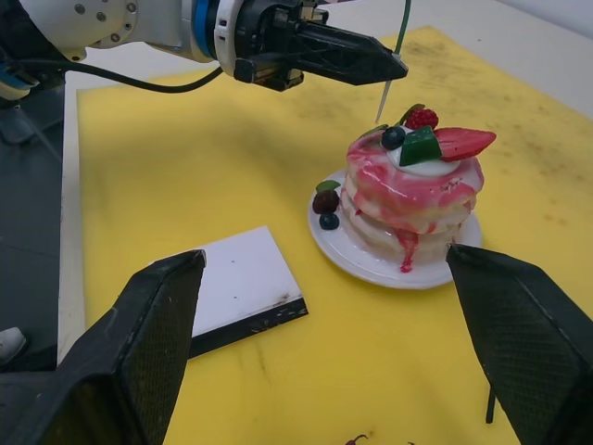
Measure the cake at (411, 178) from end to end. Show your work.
Physical span ≈ 9.5 cm
Edges: (381, 257), (436, 115)
Span in the image = √((436 - 381)² + (257 - 115)²) = 152 px
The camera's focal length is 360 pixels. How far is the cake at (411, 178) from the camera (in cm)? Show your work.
Distance from the camera = focal length · physical span / span in the image = 360 · 9.5 / 152 = 22.5 cm
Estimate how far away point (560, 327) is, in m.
0.06
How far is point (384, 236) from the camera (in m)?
0.23
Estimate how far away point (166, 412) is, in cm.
7.4
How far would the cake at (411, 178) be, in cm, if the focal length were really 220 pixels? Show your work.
Distance from the camera = focal length · physical span / span in the image = 220 · 9.5 / 152 = 13.8 cm
